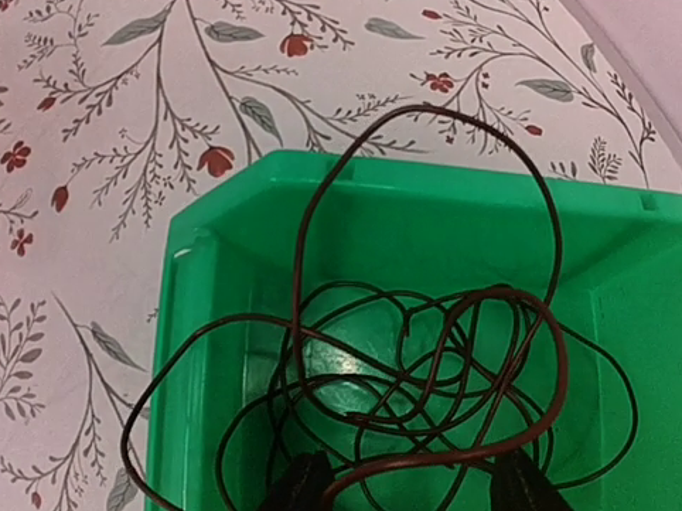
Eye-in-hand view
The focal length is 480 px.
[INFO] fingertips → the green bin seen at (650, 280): 11.4 centimetres
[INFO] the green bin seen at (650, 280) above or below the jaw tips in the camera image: above
